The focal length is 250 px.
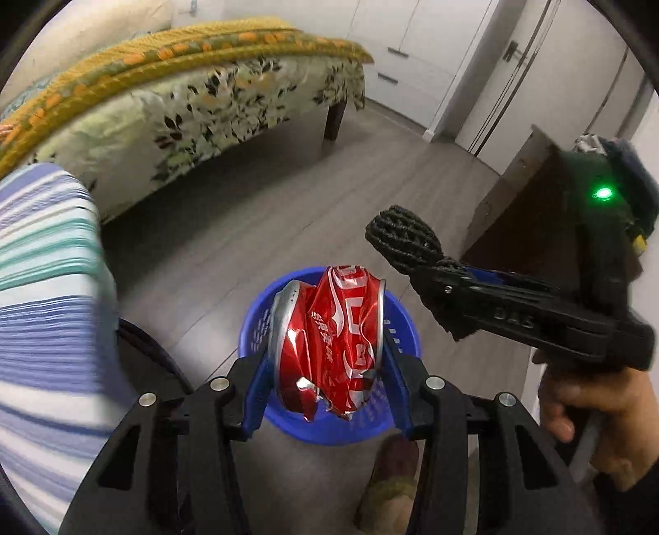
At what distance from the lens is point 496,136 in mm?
1334

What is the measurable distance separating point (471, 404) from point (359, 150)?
1.223 m

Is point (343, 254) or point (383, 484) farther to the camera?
point (343, 254)

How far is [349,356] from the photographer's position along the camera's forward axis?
0.303 feet

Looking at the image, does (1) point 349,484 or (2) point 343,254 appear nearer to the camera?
(1) point 349,484

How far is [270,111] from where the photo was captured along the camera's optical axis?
61.6cm

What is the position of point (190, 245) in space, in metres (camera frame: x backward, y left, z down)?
(-0.631, 0.385, -0.084)

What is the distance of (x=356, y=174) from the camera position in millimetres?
982

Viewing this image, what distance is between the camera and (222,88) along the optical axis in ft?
1.428

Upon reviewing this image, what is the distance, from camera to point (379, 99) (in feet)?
4.639

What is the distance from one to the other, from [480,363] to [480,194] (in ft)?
3.325

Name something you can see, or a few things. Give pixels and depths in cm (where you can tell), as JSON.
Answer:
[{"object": "squashed red can", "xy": [329, 337], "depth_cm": 9.6}, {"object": "striped table", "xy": [45, 288]}, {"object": "blue basket", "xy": [329, 428]}]

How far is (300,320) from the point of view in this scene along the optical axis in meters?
0.097

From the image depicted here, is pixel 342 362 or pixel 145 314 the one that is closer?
pixel 342 362

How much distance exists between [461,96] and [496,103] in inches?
12.59

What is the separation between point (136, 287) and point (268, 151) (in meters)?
0.719

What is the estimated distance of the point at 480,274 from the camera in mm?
176

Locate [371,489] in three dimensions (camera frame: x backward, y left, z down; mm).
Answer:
(-376, -89, 442)
